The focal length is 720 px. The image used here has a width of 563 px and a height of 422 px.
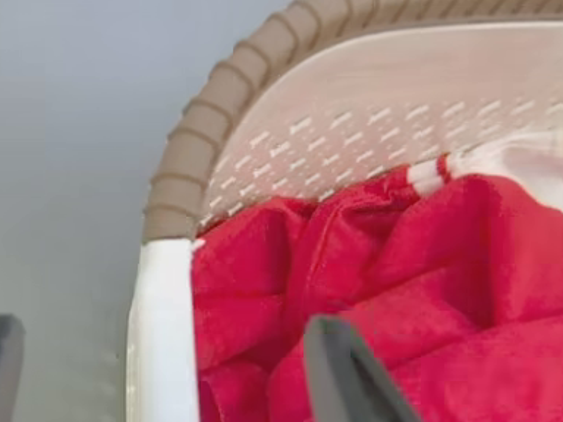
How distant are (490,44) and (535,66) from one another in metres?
0.024

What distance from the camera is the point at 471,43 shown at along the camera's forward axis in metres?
0.180

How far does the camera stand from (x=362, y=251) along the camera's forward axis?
23.5 centimetres

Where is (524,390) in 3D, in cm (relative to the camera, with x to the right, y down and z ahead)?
(6.5, 4.9, 20.7)

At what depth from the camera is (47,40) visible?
10.21 inches

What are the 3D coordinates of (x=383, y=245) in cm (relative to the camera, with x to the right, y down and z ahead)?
(3.1, 1.1, 23.7)

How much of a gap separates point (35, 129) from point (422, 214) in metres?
0.135

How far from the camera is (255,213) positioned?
225 mm

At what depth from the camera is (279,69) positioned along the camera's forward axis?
0.147 metres

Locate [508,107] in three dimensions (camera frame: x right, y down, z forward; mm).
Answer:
(61, -28, 218)

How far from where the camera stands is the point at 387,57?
0.175 metres

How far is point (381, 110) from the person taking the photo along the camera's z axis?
0.201 m

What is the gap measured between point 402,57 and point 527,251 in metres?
0.078

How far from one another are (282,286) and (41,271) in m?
0.083

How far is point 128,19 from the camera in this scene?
272mm

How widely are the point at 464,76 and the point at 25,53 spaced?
0.151 m

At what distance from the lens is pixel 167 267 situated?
4.46 inches

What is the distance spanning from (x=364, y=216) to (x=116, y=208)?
0.282ft
